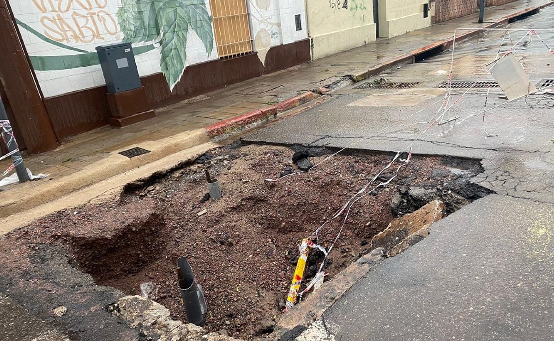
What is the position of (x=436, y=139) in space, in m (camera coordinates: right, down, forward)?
(2.11, -0.41, 5.23)

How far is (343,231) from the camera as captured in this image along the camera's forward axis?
416 cm

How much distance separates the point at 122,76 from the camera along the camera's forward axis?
7.28 m

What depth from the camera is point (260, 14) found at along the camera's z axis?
421 inches

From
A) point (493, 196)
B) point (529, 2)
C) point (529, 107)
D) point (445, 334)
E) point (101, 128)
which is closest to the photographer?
point (445, 334)

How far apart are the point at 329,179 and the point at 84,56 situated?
5247 millimetres

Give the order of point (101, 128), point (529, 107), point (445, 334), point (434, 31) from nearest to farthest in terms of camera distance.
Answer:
point (445, 334) → point (529, 107) → point (101, 128) → point (434, 31)

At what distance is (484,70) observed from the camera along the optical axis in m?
9.02

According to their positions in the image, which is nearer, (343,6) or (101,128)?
(101,128)

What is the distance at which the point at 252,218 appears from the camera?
455cm

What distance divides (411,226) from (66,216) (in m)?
3.57

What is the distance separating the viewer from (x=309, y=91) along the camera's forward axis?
888 cm

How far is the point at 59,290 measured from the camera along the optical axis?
10.0 feet

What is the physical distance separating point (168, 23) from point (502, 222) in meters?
7.62

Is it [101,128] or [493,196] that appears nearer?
[493,196]

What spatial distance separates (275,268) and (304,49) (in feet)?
31.1

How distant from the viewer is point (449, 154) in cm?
469

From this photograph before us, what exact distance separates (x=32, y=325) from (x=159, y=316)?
87 centimetres

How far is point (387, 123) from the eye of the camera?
6277mm

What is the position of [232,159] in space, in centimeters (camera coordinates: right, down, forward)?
(-66, -16, 586)

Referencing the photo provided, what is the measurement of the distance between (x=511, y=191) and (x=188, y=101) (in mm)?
7080

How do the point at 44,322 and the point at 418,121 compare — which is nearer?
the point at 44,322

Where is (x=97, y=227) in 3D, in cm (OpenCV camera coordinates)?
(-181, 58, 399)
